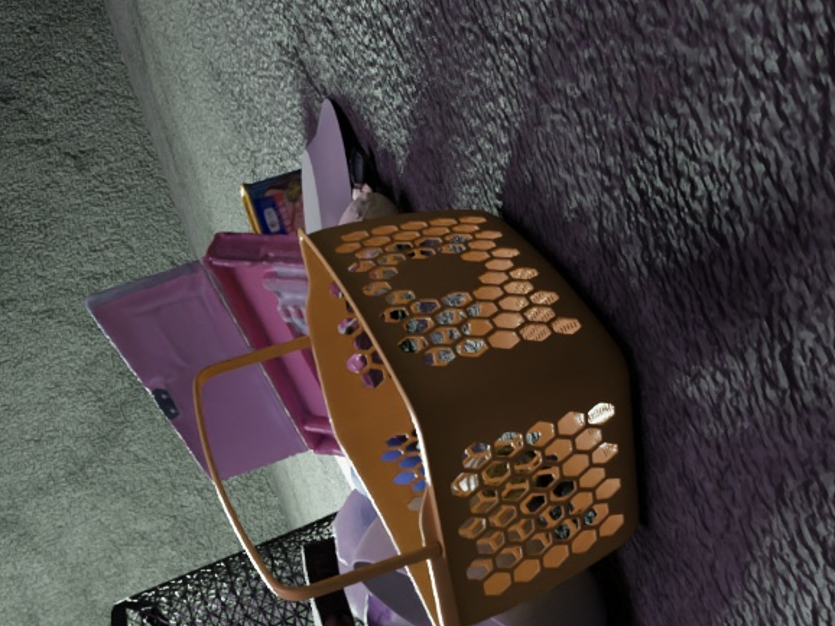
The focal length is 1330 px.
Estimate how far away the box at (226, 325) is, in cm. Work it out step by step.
Edges: (215, 235), (261, 468)
Physical size ≈ 17.0 cm
Apparent size = √((261 - 215)² + (468 - 235)²) = 237 px
Depth = focal length × physical size / apparent size = 1330 × 17.0 / 237 = 95.4 cm
